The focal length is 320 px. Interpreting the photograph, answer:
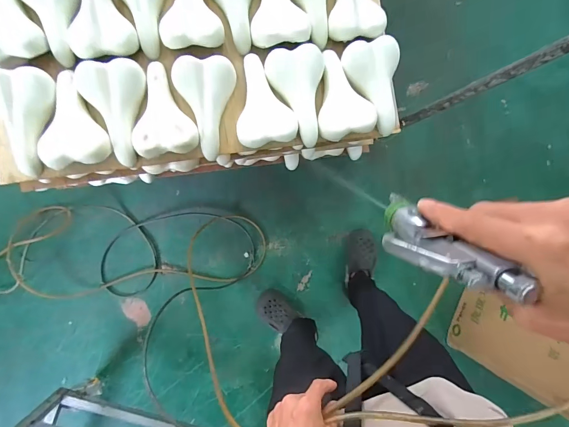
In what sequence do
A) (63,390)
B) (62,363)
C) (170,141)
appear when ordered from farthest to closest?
(62,363), (63,390), (170,141)

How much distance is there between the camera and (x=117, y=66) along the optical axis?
818 millimetres

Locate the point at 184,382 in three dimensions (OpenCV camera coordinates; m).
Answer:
(-0.393, 0.662, 1.242)

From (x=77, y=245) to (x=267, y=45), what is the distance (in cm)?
101.4

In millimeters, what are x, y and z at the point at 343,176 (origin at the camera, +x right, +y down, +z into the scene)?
(254, -162, 1375)

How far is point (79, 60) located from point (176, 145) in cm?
34.3

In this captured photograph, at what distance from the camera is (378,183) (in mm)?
1393

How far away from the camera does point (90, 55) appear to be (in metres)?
0.818

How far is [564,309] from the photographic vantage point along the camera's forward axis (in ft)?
0.592

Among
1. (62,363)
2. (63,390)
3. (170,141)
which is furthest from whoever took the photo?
(62,363)

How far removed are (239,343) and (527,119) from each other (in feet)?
5.373

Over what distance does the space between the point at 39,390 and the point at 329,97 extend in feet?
4.903

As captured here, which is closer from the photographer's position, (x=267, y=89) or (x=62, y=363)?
(x=267, y=89)

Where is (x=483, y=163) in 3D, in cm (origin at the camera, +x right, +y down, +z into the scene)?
(95.5, -23.9, 152.2)

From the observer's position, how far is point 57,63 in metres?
0.863

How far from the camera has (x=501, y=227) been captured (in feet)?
0.663

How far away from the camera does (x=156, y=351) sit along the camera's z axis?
1.215m

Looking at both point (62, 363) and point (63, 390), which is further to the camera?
point (62, 363)

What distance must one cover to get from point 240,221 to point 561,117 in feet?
5.143

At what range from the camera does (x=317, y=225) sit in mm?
1344

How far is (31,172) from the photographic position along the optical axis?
0.812 m

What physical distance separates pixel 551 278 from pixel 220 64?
33.13 inches

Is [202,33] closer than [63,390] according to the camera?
Yes
